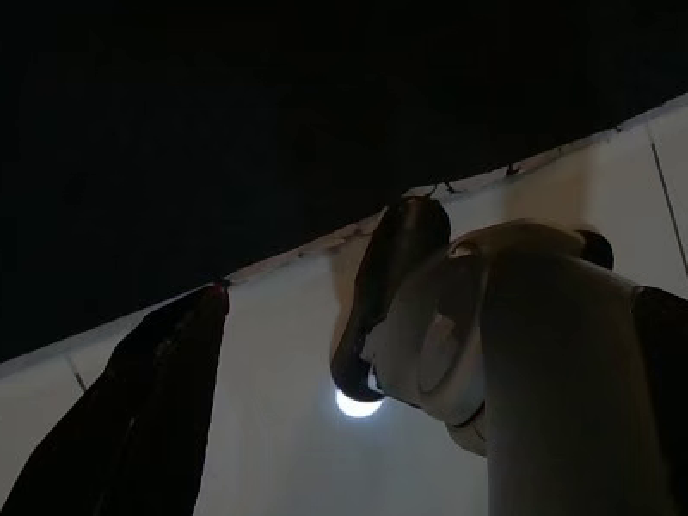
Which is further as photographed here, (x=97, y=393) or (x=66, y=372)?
(x=66, y=372)

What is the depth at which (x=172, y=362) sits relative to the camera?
8.6cm

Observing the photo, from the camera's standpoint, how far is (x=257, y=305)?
0.619m

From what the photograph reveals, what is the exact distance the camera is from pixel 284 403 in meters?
0.633

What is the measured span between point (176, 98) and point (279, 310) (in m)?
0.201

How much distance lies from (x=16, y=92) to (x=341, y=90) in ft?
0.837

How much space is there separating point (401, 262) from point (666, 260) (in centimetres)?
29.3

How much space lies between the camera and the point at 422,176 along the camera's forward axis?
23.79 inches

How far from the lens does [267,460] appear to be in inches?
25.00

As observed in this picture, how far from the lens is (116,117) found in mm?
558

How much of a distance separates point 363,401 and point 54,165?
0.333m

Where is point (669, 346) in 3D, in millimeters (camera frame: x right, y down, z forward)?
(46, 13, 95)

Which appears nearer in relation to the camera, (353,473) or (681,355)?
(681,355)

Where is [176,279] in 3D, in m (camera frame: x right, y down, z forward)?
(-0.139, 0.018, 0.584)

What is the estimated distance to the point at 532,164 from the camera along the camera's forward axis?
0.627 metres

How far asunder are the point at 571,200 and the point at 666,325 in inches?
22.82

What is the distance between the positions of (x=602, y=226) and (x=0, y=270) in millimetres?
534

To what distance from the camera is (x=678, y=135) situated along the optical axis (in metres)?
0.655

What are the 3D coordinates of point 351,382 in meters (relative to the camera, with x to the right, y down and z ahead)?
(0.008, 0.114, 0.632)

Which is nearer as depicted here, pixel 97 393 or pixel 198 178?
pixel 97 393

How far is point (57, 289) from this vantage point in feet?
1.875
